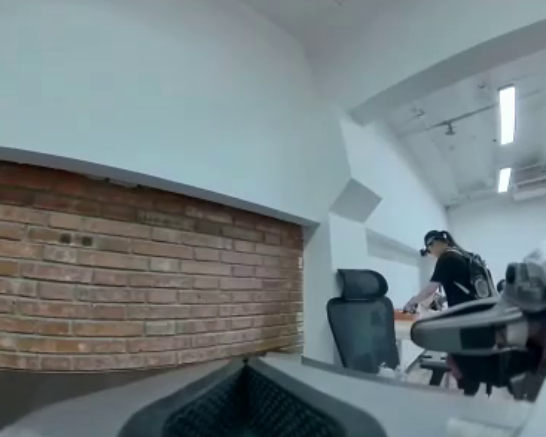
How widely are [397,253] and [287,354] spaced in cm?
199.6

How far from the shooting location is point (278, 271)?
1.11 m

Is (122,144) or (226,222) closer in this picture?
(122,144)

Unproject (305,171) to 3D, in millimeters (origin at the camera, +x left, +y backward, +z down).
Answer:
(-179, -1224, -254)

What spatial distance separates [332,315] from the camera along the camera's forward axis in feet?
3.00

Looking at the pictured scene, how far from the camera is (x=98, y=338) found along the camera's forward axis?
0.52 metres

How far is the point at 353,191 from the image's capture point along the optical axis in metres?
1.20

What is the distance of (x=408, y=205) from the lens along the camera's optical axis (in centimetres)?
249.5

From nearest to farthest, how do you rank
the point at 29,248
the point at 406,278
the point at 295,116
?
1. the point at 29,248
2. the point at 295,116
3. the point at 406,278

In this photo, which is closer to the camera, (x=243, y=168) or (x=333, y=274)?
(x=243, y=168)

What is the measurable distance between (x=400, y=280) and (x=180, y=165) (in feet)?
8.26

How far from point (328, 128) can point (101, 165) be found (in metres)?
1.16

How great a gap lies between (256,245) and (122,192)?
628 millimetres

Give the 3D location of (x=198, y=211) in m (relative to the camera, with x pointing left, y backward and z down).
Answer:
(0.304, -0.888, -0.031)

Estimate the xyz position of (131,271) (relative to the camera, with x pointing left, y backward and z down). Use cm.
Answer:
(47.7, -65.2, 17.6)

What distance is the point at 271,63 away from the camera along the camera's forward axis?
1321 mm

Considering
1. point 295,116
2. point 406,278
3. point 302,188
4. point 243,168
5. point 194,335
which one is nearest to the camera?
point 194,335

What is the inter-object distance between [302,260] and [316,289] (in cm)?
17.9

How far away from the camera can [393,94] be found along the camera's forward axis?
1.20m

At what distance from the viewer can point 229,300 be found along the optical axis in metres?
0.89

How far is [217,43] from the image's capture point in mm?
1041

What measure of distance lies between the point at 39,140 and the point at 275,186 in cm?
91.4

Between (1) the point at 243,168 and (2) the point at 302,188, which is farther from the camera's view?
(2) the point at 302,188
